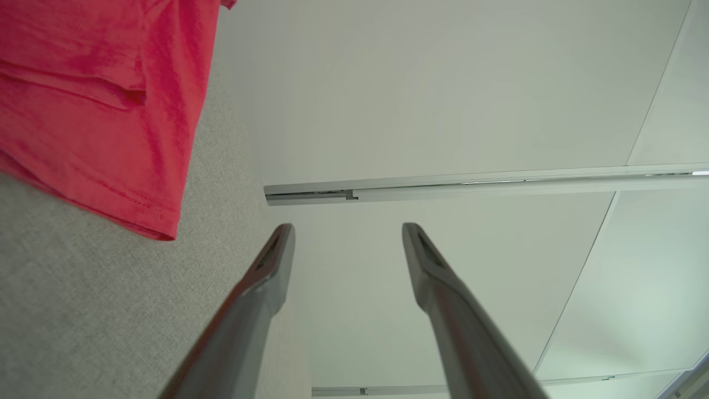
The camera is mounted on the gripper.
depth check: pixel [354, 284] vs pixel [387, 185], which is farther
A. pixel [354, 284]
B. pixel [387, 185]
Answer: A
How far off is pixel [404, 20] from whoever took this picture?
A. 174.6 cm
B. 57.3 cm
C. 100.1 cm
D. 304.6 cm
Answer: B
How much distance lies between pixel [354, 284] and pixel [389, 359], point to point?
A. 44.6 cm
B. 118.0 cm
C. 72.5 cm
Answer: A
